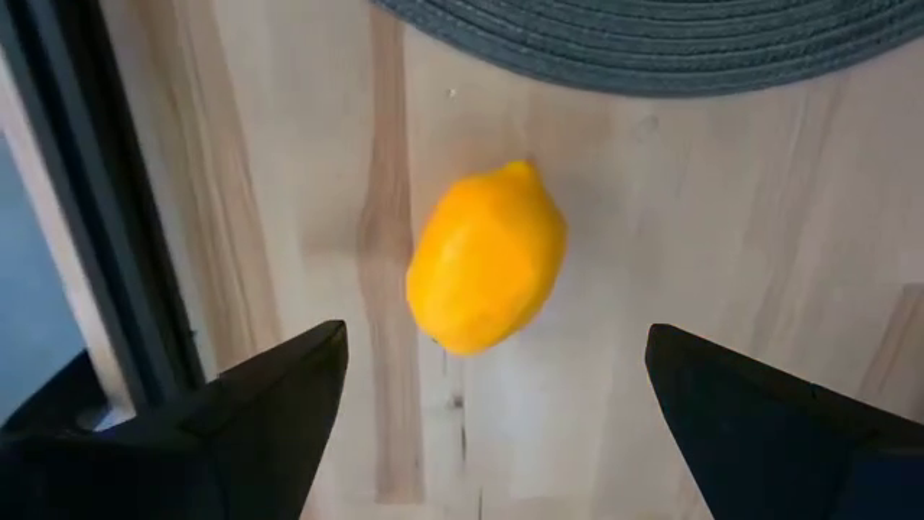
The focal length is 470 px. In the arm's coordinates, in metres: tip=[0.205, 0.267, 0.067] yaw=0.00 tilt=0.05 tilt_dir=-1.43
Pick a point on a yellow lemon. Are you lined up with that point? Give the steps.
Yellow lemon: at (487, 257)
Going straight down, the gripper lands at: (497, 278)
Offset right in the picture ~ -0.003 m
Offset up in the picture ~ 0.007 m
Picture right, in the arm's axes = (cos(yaw), sin(yaw)) = (cos(0.00), sin(0.00)) = (1.000, 0.000)
Picture up, in the arm's axes = (-sin(yaw), cos(yaw)) = (0.000, 1.000)
Move = offset right * picture right + offset up * picture up = -0.003 * (1.000, 0.000) + 0.007 * (0.000, 1.000) = (-0.003, 0.007) m
Target = tip + move = (0.205, 0.267) + (-0.003, 0.007) = (0.202, 0.274) m
Length of the move = sqrt((-0.003)**2 + 0.007**2) = 0.008 m
Lined up (within 0.02 m)? 0.008 < 0.02, so yes
